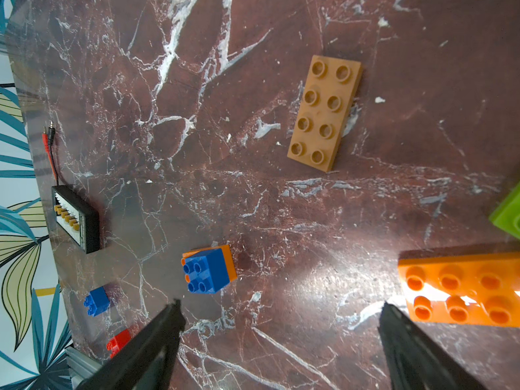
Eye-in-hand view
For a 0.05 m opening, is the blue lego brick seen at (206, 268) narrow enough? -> yes
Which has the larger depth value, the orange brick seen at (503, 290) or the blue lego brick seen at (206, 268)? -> blue lego brick
